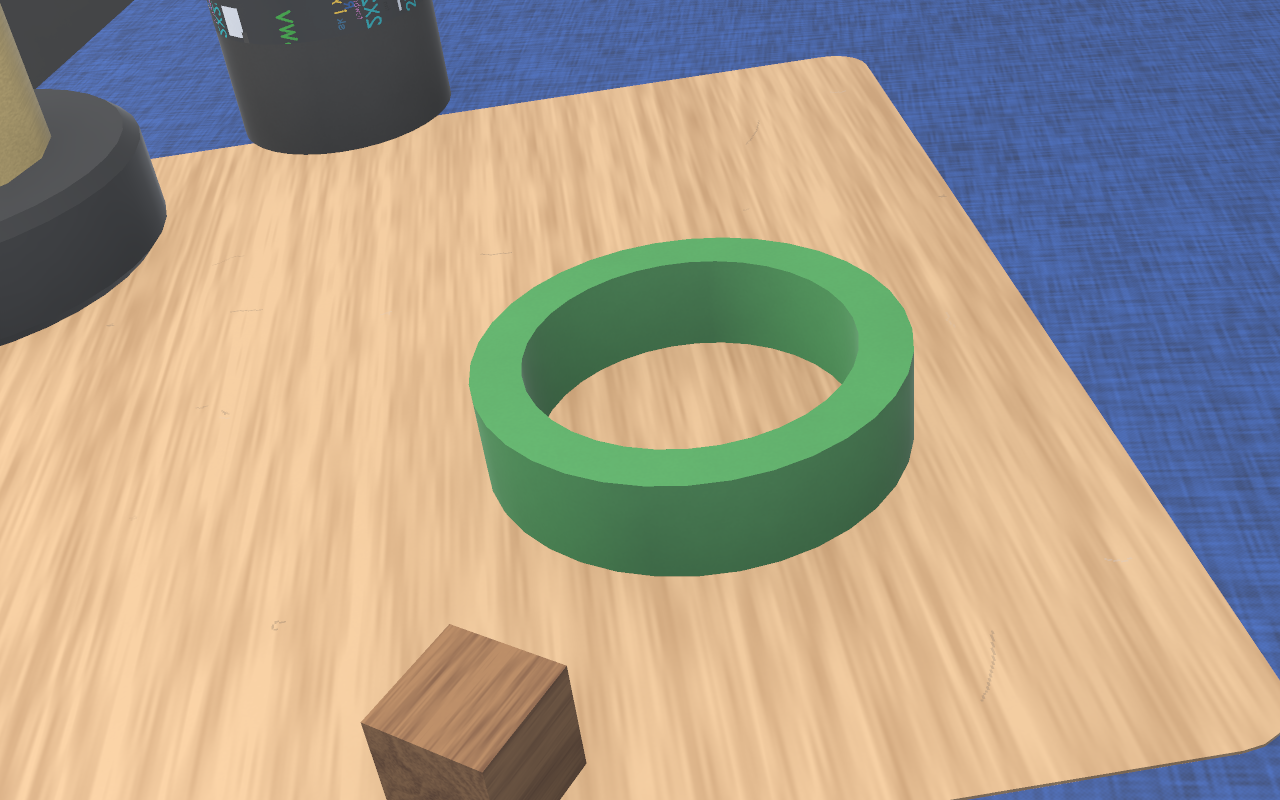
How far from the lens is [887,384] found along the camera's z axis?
0.293 m

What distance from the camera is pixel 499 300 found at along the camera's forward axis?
38.8 centimetres

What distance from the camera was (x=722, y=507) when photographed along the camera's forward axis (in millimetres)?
277

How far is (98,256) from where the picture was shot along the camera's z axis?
1.335 ft

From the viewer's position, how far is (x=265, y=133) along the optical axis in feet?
1.599

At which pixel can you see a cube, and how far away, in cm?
(476, 725), 22.7 cm

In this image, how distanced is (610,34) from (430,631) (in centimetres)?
32.8

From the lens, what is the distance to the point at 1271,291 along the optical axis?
1.147ft

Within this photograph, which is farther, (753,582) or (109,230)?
(109,230)

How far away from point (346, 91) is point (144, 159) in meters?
0.073

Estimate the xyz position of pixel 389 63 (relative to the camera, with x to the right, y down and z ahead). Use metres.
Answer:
(-0.085, -0.114, 0.474)

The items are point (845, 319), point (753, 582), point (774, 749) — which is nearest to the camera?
point (774, 749)

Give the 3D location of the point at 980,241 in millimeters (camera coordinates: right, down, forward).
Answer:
(94, -44, 384)

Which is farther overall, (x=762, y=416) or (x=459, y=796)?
(x=762, y=416)

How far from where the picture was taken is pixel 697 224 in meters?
0.411

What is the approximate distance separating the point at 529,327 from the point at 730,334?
0.056 meters

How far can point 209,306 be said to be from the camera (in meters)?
0.404

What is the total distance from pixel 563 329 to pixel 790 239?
0.090m
